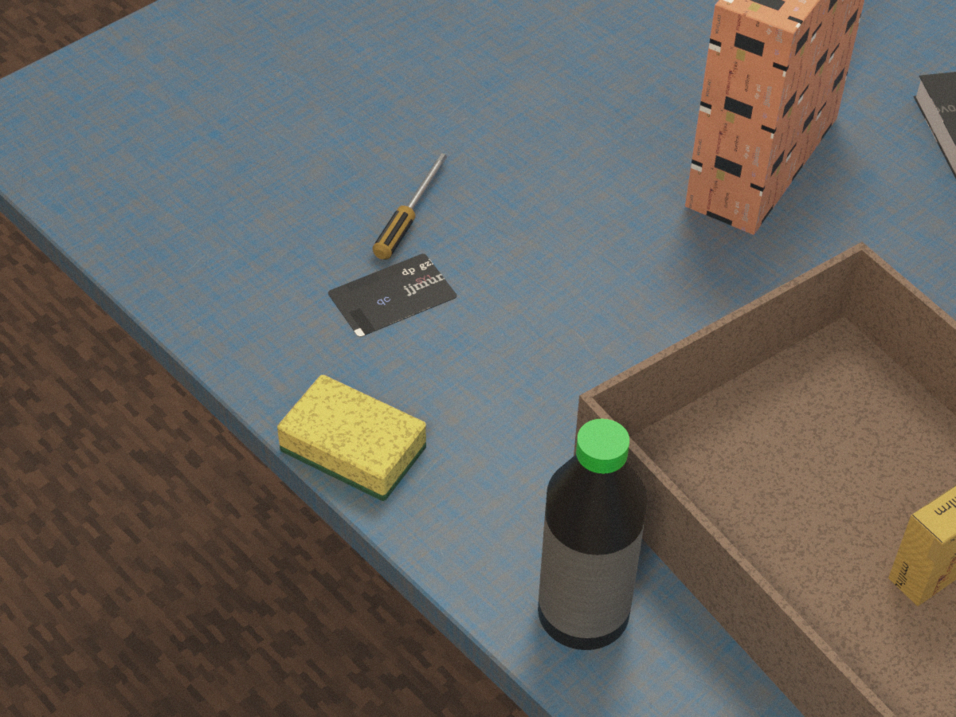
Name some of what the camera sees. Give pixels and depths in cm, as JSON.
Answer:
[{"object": "screwdriver", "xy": [404, 217], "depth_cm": 131.3}, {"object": "sponge", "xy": [352, 436], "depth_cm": 115.2}]

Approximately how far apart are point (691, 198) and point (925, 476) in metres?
0.31

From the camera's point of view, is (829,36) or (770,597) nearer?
(770,597)

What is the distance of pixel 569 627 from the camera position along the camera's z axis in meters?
1.06

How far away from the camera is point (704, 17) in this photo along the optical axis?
151.0cm

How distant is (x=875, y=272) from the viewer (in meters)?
1.21

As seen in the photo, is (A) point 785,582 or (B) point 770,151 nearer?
(A) point 785,582

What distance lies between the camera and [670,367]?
1157mm

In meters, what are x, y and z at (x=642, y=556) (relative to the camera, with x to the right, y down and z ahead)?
(0.111, 0.134, 1.125)

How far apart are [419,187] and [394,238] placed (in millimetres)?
63

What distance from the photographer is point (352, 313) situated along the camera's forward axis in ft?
4.15

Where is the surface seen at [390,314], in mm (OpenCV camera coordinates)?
(-66, -34, 1266)

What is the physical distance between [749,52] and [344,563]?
105.1cm

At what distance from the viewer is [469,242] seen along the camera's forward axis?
131.8 cm

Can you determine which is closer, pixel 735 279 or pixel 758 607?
pixel 758 607

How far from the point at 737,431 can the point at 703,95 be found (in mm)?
260

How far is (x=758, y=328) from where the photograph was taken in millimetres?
1197

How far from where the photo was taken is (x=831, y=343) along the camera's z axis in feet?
4.10
